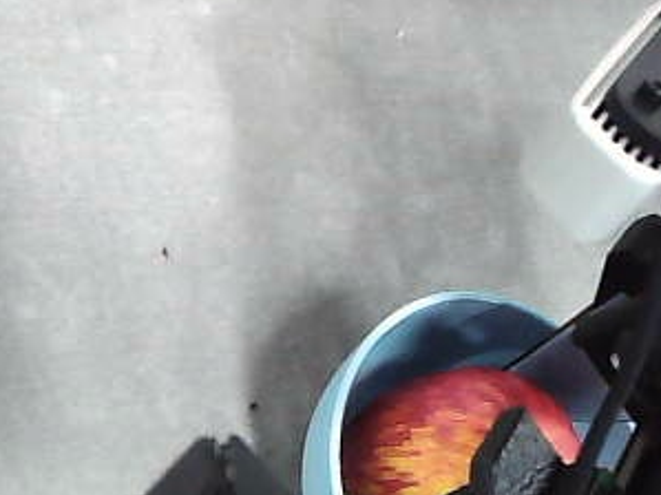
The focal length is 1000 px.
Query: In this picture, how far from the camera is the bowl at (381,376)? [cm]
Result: Approx. 32.8 cm
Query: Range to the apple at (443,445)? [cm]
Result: Approx. 29.5 cm
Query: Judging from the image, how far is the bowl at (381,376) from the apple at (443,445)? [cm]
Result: Approx. 4.0 cm
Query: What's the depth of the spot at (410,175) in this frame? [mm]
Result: Approx. 408 mm
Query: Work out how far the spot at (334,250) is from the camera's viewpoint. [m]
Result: Approx. 0.377 m
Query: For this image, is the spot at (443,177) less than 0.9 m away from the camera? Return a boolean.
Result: True
